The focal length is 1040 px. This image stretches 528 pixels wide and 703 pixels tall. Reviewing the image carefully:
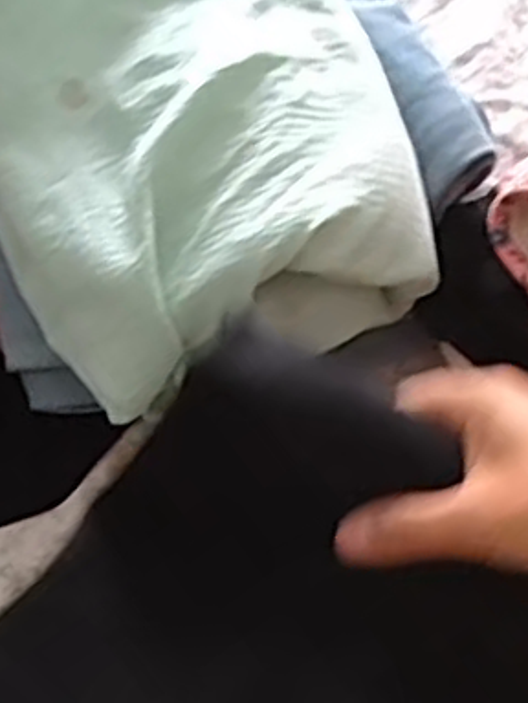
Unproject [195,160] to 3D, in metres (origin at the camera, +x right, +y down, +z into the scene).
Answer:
(-0.030, -0.084, 0.476)

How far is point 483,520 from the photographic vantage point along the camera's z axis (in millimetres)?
355

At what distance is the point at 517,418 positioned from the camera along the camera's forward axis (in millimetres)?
374

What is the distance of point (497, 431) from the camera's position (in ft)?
1.225

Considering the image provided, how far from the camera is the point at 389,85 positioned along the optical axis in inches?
20.80

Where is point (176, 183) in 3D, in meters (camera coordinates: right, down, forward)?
(-0.038, -0.073, 0.472)

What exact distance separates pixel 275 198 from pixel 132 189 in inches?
2.49

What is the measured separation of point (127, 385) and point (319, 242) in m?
0.107

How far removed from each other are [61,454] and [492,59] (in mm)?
352

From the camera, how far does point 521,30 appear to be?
664mm

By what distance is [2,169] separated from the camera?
488 mm

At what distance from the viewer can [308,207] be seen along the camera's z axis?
45.9 centimetres

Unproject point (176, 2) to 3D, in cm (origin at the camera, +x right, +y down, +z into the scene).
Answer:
(-4.2, -16.7, 52.8)

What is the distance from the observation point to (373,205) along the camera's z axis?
1.549 ft

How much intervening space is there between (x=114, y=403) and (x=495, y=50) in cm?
34.5

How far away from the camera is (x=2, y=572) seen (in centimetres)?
53.1
